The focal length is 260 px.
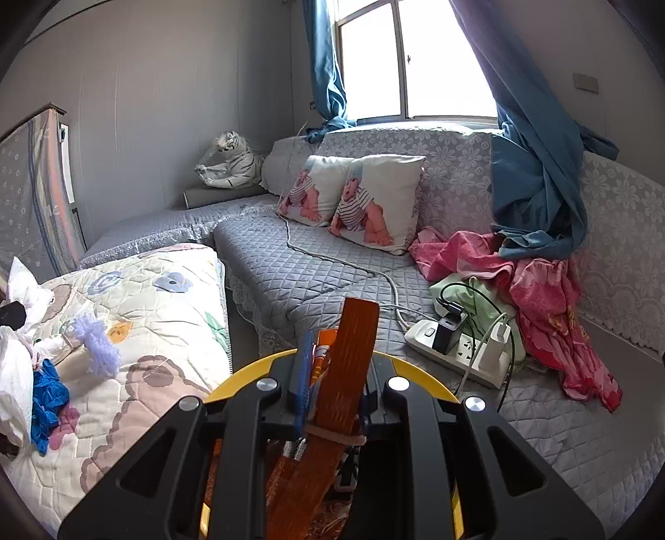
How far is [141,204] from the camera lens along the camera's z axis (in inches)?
69.32

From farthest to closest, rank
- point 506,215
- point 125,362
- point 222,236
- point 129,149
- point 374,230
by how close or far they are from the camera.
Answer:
point 129,149
point 222,236
point 374,230
point 506,215
point 125,362

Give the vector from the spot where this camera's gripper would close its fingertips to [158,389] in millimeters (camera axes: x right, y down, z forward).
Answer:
(-188, 92, 77)

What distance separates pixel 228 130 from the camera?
1980 mm

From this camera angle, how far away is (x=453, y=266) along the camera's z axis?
579 mm

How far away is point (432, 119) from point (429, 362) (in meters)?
1.482

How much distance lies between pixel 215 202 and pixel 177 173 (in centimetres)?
53.3

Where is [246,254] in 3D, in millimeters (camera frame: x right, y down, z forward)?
(-295, -53, 846)

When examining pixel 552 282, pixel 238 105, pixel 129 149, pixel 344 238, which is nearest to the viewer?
pixel 552 282

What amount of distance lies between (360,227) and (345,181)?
0.326 m

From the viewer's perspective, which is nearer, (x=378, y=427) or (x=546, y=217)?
(x=378, y=427)

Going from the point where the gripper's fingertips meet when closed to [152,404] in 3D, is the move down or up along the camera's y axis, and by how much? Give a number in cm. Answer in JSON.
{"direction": "down", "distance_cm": 10.1}

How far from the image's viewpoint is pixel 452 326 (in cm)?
35.8

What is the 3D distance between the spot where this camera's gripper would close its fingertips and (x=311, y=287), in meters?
0.521

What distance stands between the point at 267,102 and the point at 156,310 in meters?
2.460

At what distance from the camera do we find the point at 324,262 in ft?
2.558

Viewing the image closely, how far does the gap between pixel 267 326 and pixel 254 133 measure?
85.13 inches

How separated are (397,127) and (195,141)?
1.804 metres

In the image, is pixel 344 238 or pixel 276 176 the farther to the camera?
pixel 276 176

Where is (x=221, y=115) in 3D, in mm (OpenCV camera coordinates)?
(-1024, -1427, 1881)

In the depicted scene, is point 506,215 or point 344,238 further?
point 344,238

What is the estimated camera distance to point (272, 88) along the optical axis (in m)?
2.022

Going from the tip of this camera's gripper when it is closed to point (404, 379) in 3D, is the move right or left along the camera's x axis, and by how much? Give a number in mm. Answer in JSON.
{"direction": "right", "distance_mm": 24}

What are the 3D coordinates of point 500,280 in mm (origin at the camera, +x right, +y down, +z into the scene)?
(338, 21, 434)

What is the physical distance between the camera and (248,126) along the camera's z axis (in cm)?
206.9

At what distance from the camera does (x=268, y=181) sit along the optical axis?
2.038 metres

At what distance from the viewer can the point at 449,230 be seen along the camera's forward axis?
0.824 meters
